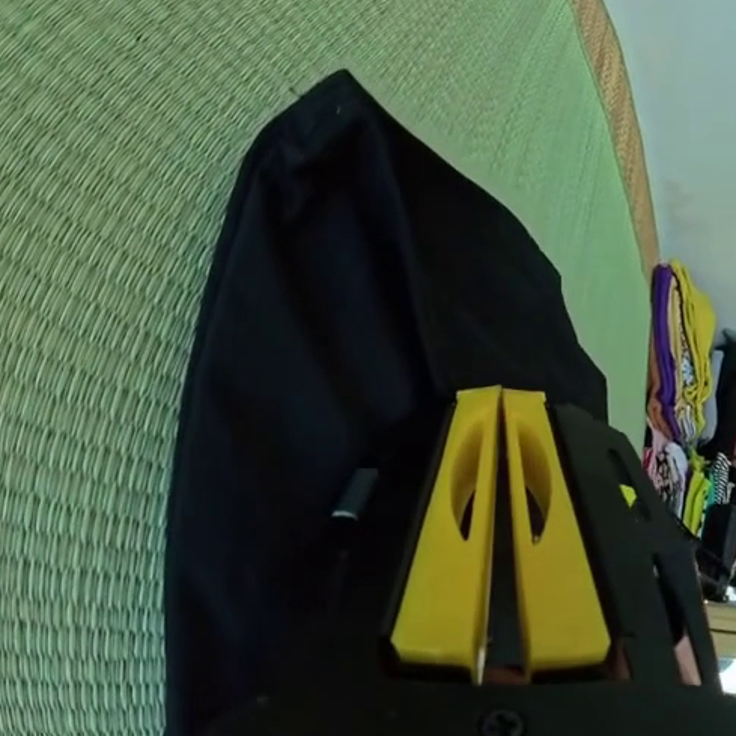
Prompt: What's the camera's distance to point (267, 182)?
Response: Roughly 15.5 centimetres

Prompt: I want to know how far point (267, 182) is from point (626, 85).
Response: Roughly 105.7 centimetres

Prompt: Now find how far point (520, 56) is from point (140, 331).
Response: Roughly 43.1 centimetres

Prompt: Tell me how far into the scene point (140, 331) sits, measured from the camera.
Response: Roughly 13.4 centimetres

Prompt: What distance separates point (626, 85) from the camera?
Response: Roughly 75.8 centimetres

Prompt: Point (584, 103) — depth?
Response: Roughly 51.4 centimetres

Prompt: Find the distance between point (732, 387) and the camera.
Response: Roughly 128.8 centimetres

